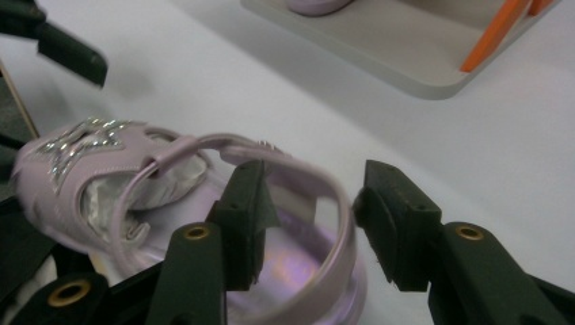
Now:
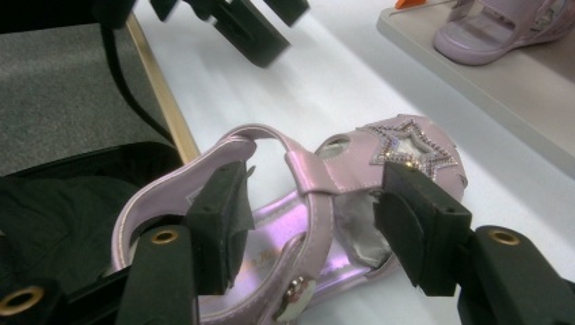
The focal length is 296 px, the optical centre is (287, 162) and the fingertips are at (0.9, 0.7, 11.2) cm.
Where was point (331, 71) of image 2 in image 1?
[191, 53]
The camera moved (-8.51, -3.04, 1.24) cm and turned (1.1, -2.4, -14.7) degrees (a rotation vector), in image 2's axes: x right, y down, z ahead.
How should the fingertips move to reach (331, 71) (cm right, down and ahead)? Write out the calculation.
Match in image 1: (191, 53)
Lens distortion: small
With the camera's turn undone = (191, 53) rotated by (-1.1, 2.4, 14.7) degrees = (234, 42)
Parallax in x = 234 - 331 = -97 px
Pixels from centre = 234 - 287 = -53 px
Depth = (focal length · move right - pixels from centre · move ahead) / parallax = (296 · (-8.51) - (-53) · 1.24) / (-97) = (-2518.96 - (-65.72)) / (-97) = -2453.24 / (-97) = 25.3 cm
Right of the camera = (x - centre x) · depth / focal length = (331 - 287) · 25.3 / 296 = 3.8 cm
Down from the camera = (y - centre y) · depth / focal length = (71 - 162) · 25.3 / 296 = -7.8 cm
Offset = (right, down, depth) - fingertips = (3.8, -7.8, 25.3) - (0.9, 0.7, 11.2) = (2.9, -8.5, 14.1) cm
Between the fingers? no
